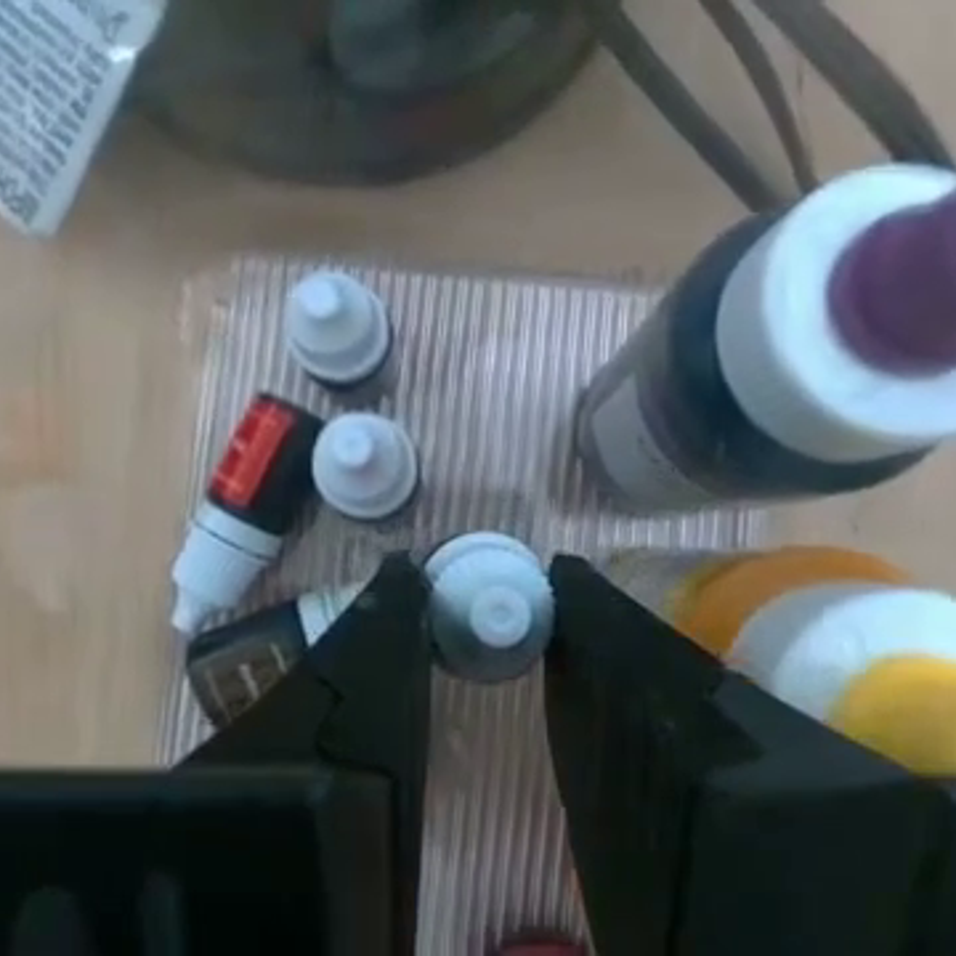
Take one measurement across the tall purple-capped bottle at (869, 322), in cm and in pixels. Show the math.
Actual size: about 2.7 cm
Edges: (812, 196), (928, 449)
Size in pixels = sqrt((928 - 812)^2 + (449 - 196)^2) = 278 px
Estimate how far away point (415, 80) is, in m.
0.172
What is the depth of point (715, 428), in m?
0.098
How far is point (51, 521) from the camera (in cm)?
18.7
